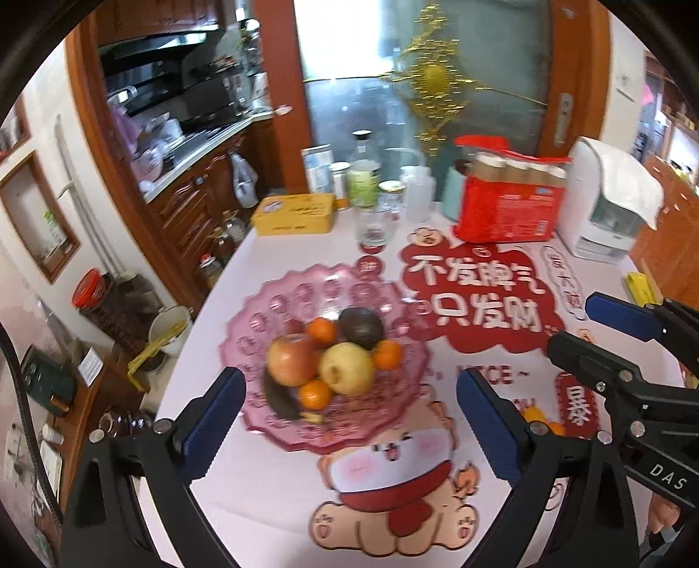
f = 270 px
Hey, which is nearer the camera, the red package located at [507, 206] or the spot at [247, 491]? the spot at [247, 491]
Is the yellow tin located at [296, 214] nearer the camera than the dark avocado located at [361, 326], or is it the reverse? the dark avocado
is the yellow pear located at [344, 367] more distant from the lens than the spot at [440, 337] no
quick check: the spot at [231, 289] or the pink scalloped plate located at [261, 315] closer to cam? the pink scalloped plate located at [261, 315]
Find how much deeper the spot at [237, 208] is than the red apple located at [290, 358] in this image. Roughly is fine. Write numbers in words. one hundred thirty-seven centimetres
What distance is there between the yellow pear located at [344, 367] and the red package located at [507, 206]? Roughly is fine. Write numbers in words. forty-five centimetres
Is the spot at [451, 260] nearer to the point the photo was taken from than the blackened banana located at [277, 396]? no
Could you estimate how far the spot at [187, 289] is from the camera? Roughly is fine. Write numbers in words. one hundred nineteen centimetres
